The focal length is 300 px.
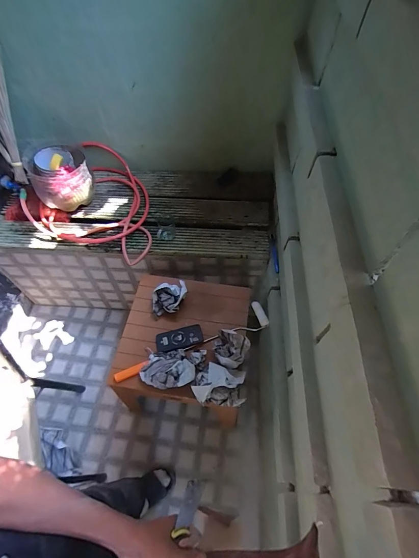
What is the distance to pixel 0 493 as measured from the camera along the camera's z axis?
39.0cm

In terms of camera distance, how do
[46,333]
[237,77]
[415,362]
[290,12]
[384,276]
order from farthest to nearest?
[46,333] → [237,77] → [290,12] → [384,276] → [415,362]

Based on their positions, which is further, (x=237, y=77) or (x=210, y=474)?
(x=210, y=474)

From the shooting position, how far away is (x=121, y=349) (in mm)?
1091

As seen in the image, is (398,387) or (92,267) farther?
(92,267)

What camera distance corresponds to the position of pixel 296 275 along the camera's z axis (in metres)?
0.86

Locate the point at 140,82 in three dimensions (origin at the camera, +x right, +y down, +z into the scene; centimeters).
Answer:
(-23.5, -67.1, 102.1)

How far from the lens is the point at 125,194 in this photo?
1.41m

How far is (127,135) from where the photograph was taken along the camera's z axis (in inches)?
49.85

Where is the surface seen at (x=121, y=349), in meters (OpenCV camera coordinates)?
(-0.322, 0.255, 1.092)

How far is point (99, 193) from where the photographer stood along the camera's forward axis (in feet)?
4.56

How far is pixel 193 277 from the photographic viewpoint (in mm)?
1363

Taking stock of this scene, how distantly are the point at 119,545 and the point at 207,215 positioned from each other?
1.14m

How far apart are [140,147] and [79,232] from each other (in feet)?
1.52

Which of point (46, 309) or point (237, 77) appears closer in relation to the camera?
point (237, 77)

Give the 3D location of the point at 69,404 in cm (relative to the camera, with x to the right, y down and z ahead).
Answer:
(-65.9, 59.2, 141.1)

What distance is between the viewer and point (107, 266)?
1313mm

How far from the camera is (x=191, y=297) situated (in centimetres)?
121.4

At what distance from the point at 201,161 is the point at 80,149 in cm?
55.0

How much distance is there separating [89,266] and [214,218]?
591 millimetres

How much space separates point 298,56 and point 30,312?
1.70 metres

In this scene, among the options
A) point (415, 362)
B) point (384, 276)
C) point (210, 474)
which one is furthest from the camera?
point (210, 474)

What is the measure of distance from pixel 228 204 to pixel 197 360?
73.6 centimetres
